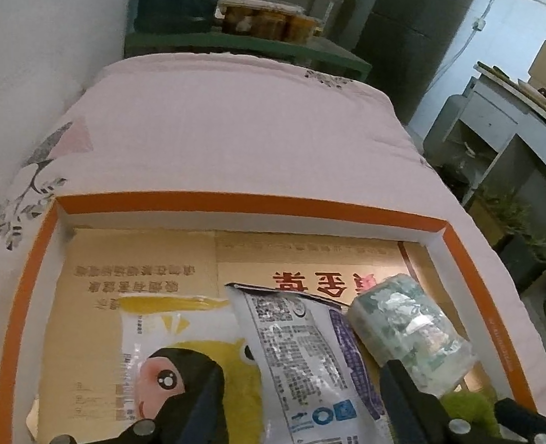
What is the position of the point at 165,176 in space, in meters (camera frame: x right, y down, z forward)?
(-0.090, -0.041, 0.246)

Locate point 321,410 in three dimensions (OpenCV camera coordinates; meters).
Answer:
(0.016, 0.067, 0.094)

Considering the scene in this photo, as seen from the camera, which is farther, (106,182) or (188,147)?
(188,147)

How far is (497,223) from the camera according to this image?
1045 millimetres

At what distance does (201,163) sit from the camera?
26.9cm

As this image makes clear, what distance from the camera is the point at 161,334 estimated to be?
0.125m

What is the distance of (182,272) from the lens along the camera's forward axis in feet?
0.578

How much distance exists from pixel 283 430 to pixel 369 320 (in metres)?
0.081

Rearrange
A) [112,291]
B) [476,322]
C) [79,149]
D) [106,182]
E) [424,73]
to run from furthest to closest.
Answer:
[424,73] → [79,149] → [106,182] → [476,322] → [112,291]

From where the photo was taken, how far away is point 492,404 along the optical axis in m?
0.142

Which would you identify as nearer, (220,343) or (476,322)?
(220,343)

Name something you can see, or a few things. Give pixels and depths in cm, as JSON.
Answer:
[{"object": "lengthwise snack bag", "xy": [323, 412], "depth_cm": 9.3}]

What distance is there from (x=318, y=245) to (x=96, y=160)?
0.702ft

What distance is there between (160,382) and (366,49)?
85.22 inches

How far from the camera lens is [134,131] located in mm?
295

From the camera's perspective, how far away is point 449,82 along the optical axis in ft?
6.027

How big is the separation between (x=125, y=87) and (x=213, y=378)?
17.11 inches

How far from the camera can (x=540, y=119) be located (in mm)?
810
